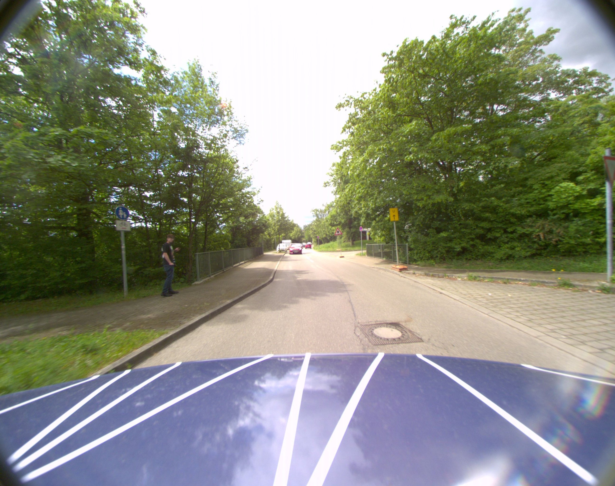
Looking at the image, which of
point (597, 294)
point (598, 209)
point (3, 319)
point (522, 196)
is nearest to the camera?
point (597, 294)

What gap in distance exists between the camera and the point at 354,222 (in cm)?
3712

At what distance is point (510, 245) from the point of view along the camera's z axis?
8862mm

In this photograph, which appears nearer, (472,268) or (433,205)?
(472,268)

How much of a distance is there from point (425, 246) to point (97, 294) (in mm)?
14062

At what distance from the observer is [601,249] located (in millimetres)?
7277

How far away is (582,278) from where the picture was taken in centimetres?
636

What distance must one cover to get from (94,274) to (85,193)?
8.63ft

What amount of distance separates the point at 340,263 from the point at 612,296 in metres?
12.0

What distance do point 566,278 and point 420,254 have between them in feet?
17.0

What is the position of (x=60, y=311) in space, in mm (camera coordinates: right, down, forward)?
(-6984, 1863, 6074)

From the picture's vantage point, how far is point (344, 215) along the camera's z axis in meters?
38.1

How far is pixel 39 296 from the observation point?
719cm

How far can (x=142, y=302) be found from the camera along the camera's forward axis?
6497mm

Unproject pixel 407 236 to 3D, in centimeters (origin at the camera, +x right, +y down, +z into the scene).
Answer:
(552, -51, 1202)

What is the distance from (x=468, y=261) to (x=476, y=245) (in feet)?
2.82

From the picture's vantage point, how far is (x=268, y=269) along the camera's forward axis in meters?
13.7

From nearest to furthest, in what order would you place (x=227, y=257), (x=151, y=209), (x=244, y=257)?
(x=151, y=209) < (x=227, y=257) < (x=244, y=257)

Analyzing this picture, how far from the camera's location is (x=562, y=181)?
860cm

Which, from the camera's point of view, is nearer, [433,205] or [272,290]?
[272,290]

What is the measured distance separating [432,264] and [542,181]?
197 inches

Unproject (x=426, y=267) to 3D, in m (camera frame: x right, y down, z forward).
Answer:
(5.66, 1.05, 10.41)

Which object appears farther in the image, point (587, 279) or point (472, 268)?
point (472, 268)
